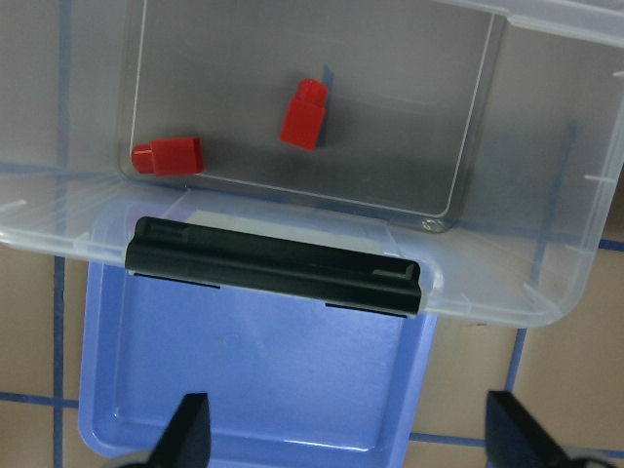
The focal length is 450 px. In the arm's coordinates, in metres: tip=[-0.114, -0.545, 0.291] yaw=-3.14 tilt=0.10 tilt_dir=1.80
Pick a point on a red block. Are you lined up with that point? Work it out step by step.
Red block: pixel (302, 126)
Where the gripper would land: (330, 291)
Error right in the picture ≈ -0.015 m
Error up in the picture ≈ 0.102 m
Picture right, in the arm's axes = (cos(yaw), sin(yaw)) = (cos(-3.14), sin(-3.14)) = (-1.000, -0.002)
Picture up, in the arm's axes = (-sin(yaw), cos(yaw)) = (0.002, -1.000)
Move = error right * picture right + error up * picture up = -0.015 * (-1.000, -0.002) + 0.102 * (0.002, -1.000) = (0.015, -0.102) m
New position = tip + move = (-0.114, -0.545) + (0.015, -0.102) = (-0.099, -0.647) m
Distance to move = sqrt(0.015^2 + (-0.102)^2) = 0.103 m
Lined up (within 0.02 m)? 0.103 >= 0.02, so no
